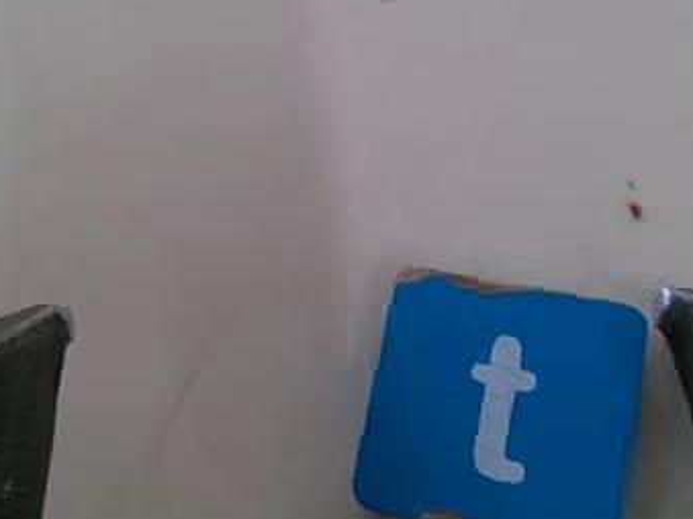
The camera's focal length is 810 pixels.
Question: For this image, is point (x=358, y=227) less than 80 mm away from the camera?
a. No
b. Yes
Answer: a

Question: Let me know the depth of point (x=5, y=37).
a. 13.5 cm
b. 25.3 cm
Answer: a

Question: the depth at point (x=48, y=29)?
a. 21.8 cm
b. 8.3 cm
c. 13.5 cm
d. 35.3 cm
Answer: c

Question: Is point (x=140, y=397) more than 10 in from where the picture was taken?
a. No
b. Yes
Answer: a

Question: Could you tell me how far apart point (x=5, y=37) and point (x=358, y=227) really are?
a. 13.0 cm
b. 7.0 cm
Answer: b

